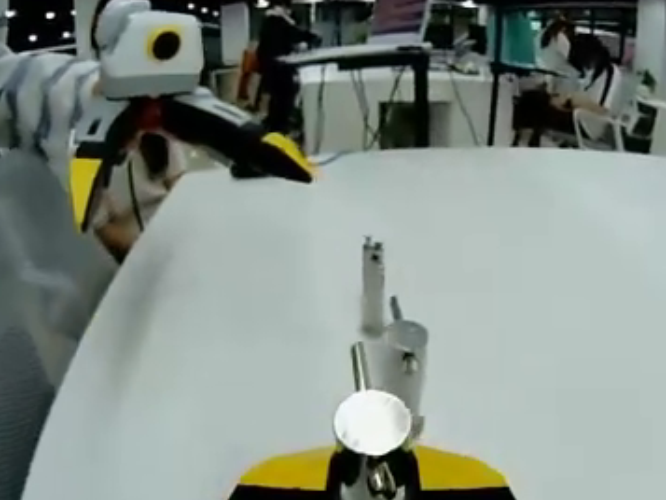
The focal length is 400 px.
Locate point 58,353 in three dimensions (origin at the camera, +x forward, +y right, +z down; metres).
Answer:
(0.263, -0.229, 0.080)

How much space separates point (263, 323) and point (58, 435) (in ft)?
0.545

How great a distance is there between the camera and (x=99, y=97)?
0.243 meters

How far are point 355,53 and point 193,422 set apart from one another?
634mm

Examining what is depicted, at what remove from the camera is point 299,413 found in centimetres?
20.4

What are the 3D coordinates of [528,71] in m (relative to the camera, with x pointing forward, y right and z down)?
(1.598, 0.914, -0.874)

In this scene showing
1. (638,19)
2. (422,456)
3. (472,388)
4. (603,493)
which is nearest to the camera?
(422,456)

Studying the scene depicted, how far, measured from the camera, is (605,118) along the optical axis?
177.8 centimetres

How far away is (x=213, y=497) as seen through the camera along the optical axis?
158mm

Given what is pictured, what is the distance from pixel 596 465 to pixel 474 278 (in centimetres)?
18.1

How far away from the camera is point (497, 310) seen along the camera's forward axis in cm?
26.8

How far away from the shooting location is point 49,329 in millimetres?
267

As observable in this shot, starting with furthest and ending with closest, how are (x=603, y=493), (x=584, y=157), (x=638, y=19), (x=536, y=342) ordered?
1. (x=638, y=19)
2. (x=584, y=157)
3. (x=536, y=342)
4. (x=603, y=493)

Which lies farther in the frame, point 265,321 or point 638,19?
point 638,19

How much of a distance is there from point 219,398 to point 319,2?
573.1 centimetres

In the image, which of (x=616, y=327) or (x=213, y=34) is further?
(x=213, y=34)

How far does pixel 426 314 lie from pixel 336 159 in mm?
392

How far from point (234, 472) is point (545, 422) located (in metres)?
0.168

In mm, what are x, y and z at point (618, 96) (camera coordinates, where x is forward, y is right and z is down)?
(1728, 1613, -930)

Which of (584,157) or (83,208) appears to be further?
(584,157)

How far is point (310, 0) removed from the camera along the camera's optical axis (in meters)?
4.733

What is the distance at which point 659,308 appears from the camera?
24.6 centimetres

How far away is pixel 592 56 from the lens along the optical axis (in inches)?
68.64
